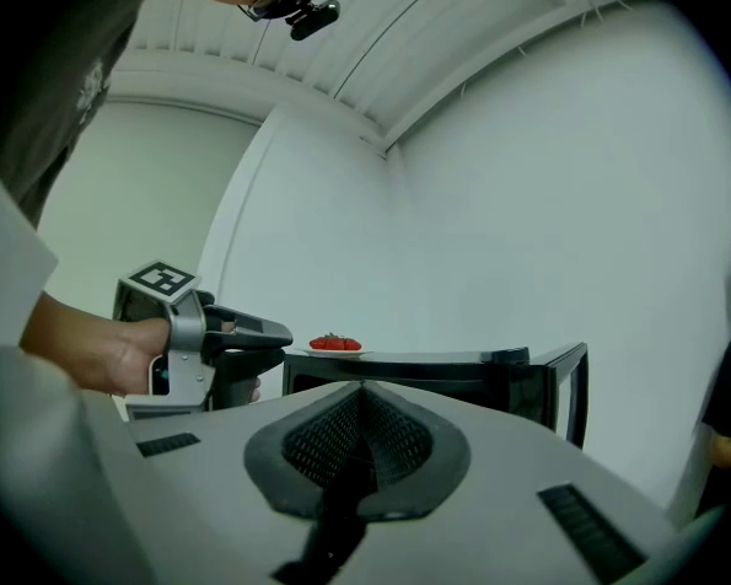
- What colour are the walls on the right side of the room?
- White.
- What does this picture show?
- A low, wide-angle view past a gripper shows a person's hand holding another gripper device near a plate of red food on top of a black appliance with its door open, in a white-walled room.
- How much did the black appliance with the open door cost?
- The photo doesn't show its price, so I can't tell.
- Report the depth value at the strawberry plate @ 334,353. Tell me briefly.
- Maybe 29.4cm.
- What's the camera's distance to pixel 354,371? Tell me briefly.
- 26.3cm.
